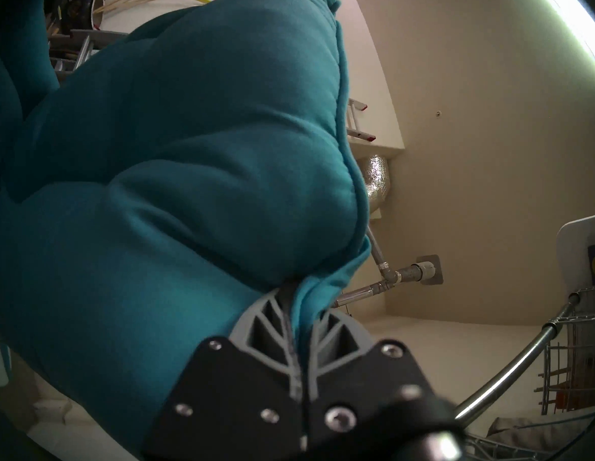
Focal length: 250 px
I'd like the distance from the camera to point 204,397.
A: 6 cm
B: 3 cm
A

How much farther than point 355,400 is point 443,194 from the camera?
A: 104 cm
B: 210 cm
B

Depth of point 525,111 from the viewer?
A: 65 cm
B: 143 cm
B

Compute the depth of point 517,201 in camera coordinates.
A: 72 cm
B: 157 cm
B

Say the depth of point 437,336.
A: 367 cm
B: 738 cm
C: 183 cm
C

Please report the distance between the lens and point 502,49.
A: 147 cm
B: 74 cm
A

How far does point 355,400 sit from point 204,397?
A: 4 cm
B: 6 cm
A

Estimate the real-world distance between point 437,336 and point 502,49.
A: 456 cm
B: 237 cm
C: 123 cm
B

